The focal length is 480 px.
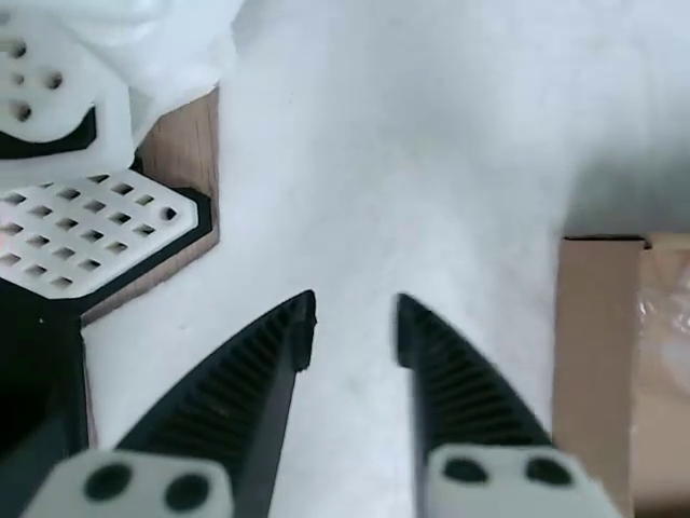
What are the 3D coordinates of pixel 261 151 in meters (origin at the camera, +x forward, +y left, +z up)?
(0.216, 0.042, 0.048)

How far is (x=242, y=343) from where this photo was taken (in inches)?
4.47

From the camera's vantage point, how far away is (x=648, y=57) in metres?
0.237

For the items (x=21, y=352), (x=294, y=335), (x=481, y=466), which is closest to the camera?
(x=481, y=466)

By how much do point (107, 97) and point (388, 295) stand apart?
0.440ft

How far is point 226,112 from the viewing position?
0.700ft

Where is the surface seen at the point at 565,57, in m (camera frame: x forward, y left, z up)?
(0.230, -0.099, 0.095)

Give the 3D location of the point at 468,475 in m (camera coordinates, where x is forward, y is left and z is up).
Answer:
(0.075, -0.017, -0.033)

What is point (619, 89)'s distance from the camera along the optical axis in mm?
234

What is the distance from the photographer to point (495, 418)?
0.091 meters

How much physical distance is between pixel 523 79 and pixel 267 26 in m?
0.119

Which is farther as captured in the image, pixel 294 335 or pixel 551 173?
pixel 551 173

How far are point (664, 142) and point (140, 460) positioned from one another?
265mm

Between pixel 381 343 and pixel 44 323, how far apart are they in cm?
14.2

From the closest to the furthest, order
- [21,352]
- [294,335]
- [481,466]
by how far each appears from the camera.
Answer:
1. [481,466]
2. [294,335]
3. [21,352]

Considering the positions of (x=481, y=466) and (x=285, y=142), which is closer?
(x=481, y=466)

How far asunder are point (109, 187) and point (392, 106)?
0.126 metres

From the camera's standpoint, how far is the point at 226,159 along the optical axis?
0.214 meters

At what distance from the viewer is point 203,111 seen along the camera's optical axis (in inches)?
8.37

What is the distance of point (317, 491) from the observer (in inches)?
8.57

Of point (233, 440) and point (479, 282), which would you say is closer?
point (233, 440)

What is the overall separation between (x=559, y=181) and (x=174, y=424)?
204 mm

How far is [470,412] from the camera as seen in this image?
9.3 centimetres
